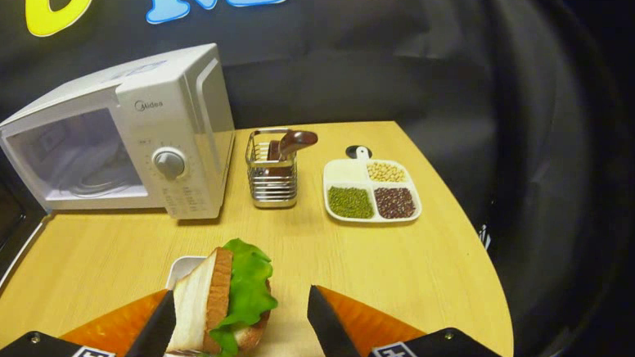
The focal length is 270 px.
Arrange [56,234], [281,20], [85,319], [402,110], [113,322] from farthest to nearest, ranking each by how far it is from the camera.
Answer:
[402,110]
[281,20]
[56,234]
[85,319]
[113,322]

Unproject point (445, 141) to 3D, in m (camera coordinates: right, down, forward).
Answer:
(0.386, -0.119, 0.699)

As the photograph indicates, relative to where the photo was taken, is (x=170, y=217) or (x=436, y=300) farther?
(x=170, y=217)

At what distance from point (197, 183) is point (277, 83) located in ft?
1.253

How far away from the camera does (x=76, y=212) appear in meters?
0.358

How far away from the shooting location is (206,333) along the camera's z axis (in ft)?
0.456

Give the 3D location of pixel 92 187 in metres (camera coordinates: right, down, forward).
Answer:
(-0.409, 0.017, 0.354)

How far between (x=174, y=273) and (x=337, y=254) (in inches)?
8.38

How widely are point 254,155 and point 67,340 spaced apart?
37.8cm

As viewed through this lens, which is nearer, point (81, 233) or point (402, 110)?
point (81, 233)

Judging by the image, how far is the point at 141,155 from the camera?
0.269 meters

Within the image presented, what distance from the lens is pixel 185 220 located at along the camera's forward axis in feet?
1.223

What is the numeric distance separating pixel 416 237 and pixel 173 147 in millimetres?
360

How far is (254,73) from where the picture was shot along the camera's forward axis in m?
0.560

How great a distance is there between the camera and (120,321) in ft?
0.251

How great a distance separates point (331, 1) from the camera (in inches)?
19.29

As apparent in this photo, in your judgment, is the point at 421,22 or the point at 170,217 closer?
the point at 170,217

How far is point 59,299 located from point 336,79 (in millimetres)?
757

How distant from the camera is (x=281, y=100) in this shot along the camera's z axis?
0.609 meters

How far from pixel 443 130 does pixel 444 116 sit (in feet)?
0.148

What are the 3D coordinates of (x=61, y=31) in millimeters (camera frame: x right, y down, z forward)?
(-598, -459, 316)

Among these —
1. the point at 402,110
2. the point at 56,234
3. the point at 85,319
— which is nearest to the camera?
the point at 85,319

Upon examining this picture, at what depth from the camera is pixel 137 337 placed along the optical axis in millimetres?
69
